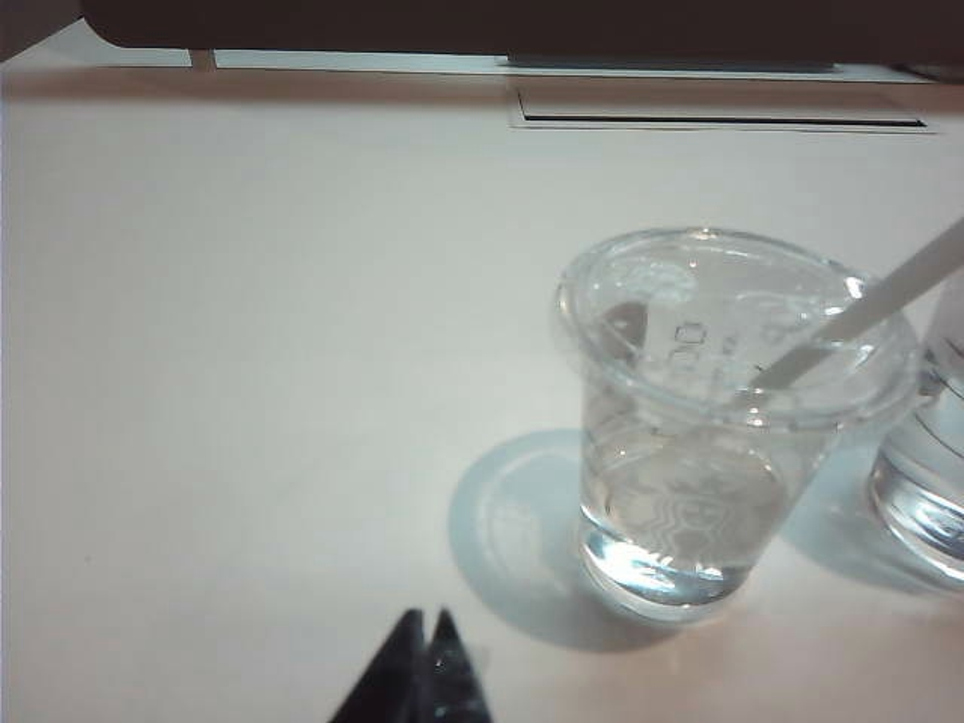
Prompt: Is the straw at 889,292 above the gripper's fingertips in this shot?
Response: Yep.

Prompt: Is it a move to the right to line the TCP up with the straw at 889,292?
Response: Yep.

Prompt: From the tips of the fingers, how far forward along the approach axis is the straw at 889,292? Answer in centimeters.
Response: 9.3

